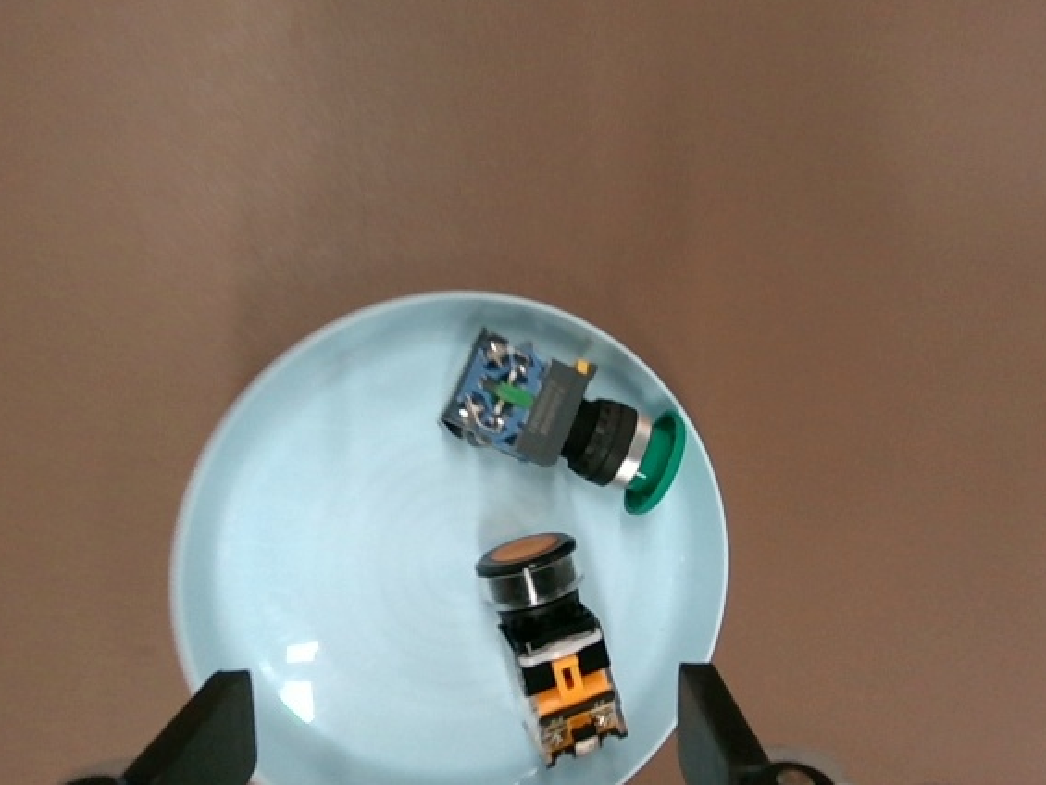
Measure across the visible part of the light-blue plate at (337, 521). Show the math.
True span ≈ 18.4 cm
Opposite edges: (173, 569), (726, 569)
Span in the image = 726 - 173 = 553 px
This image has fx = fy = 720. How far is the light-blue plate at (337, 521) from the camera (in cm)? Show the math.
Depth = focal length · true span / span in the image = 720 · 18.4 / 553 = 24.0 cm
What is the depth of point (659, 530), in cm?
26.6
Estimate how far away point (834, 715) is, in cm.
28.3
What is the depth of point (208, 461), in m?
0.221
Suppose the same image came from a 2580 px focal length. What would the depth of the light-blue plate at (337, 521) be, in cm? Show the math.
Depth = focal length · true span / span in the image = 2580 · 18.4 / 553 = 85.8 cm
